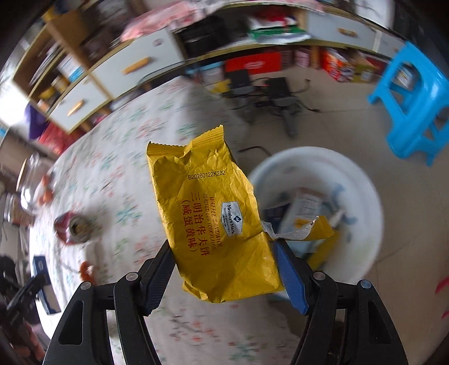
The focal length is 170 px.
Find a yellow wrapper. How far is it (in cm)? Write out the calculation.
Position in the image: (213, 219)
Edges: (164, 230), (257, 205)
Span in pixels = √((257 − 164)² + (230 − 205)²) = 96 px
True span ≈ 5.9 cm
Distance from the camera = focal length × true span ÷ span in pixels = 170 × 5.9 ÷ 96 = 10.4 cm
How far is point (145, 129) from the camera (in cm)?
25.9
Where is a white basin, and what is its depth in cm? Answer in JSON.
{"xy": [362, 196], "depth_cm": 18.0}
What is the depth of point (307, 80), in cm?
63.4
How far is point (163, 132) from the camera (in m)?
0.244
